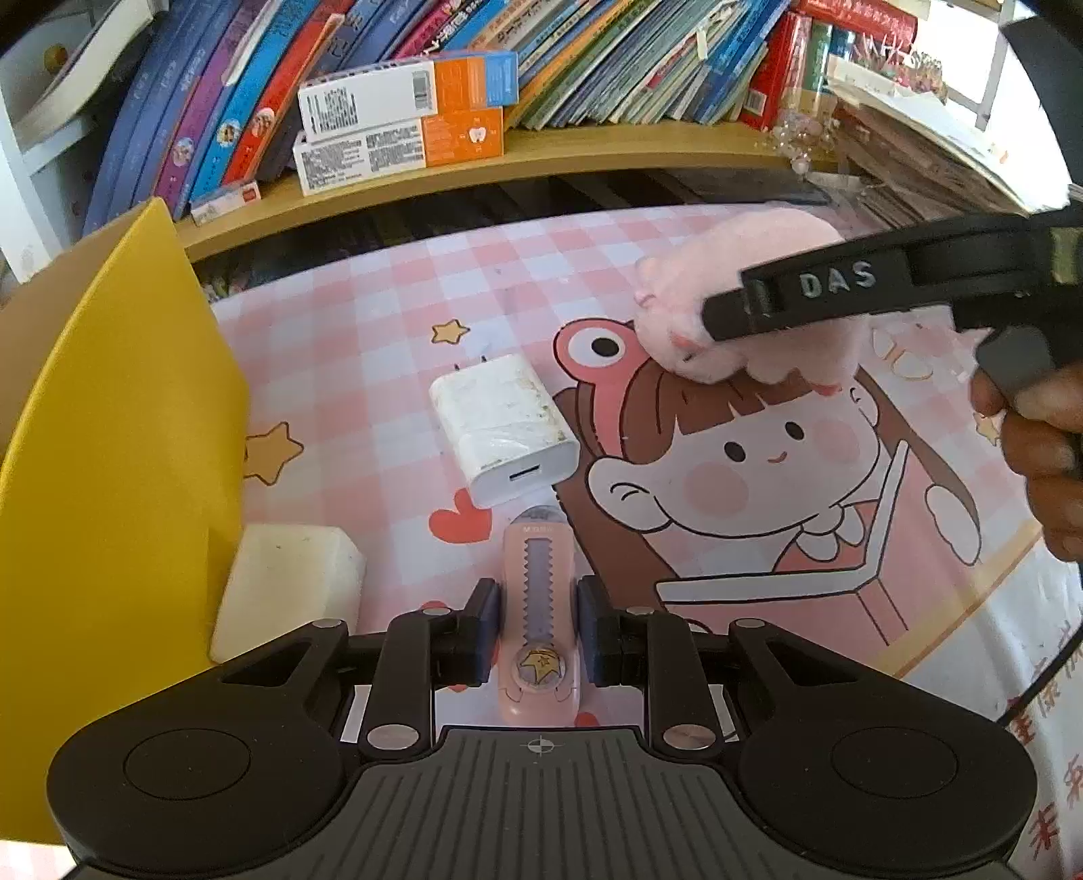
- Estimate the offset from the camera to the pink box cutter in cm, expressed along x right, y down, z forward.
= -0.2, 2.3, 15.5
- Determine the 3D coordinates of the plush toy in the camera frame, defined as x right, y down, z forward, and express them in cm.
= 7.9, -8.8, 18.0
- Give three numbers, x, y, z, in cm: the position of the white charger relative to the camera, with axes x right, y down, z forward.
= -1.4, -1.4, 18.2
